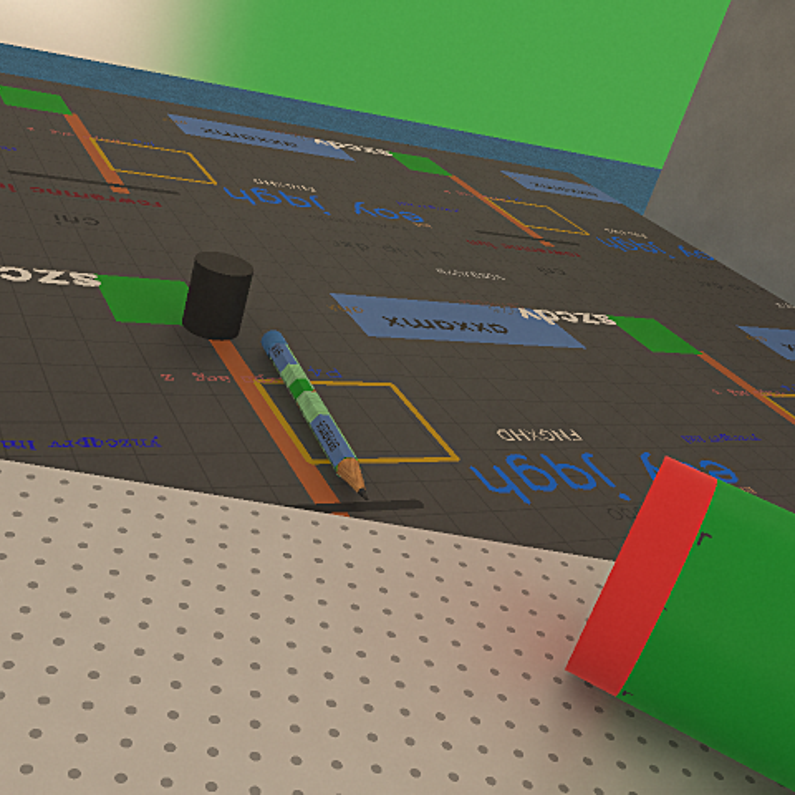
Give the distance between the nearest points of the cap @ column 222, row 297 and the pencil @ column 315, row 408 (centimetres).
About 1.2 centimetres.
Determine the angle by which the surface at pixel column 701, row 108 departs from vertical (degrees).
About 0 deg.
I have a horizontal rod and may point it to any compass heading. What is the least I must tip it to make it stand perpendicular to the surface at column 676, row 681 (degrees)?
About 8 deg.
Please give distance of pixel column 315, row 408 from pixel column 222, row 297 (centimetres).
About 7.2 centimetres.
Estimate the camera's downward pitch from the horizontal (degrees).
About 25 deg.
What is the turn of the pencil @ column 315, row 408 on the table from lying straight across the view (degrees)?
About 67 deg.
